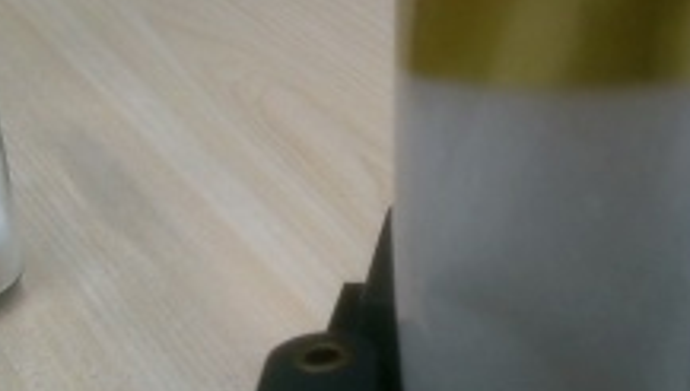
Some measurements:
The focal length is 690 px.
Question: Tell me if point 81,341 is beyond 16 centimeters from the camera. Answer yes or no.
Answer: Yes

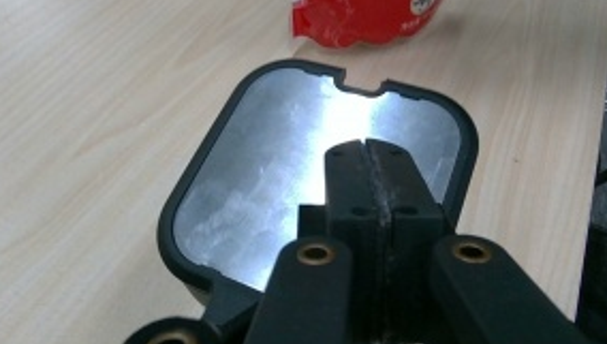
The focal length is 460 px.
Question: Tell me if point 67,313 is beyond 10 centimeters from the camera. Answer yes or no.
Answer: Yes

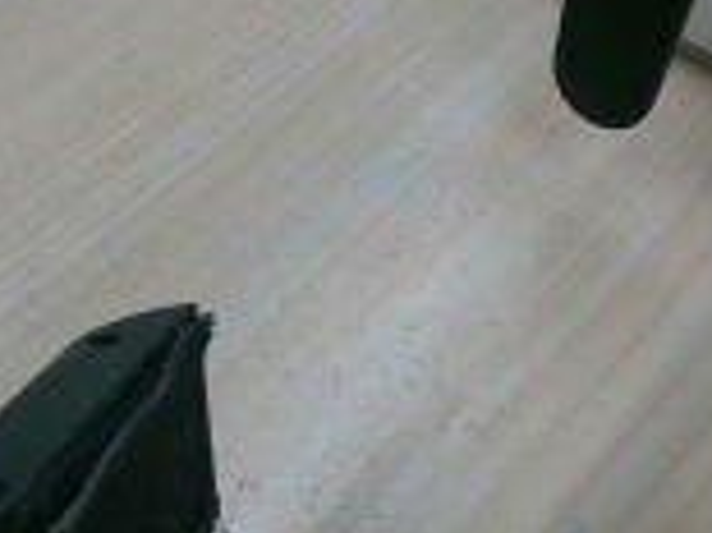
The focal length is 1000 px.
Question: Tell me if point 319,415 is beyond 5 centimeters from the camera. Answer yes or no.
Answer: Yes

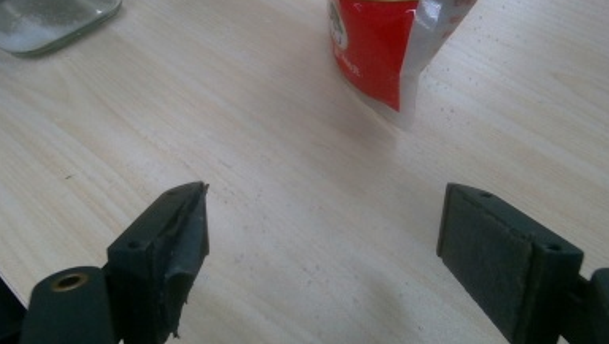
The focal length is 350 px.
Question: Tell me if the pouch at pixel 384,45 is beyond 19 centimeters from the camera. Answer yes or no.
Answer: No

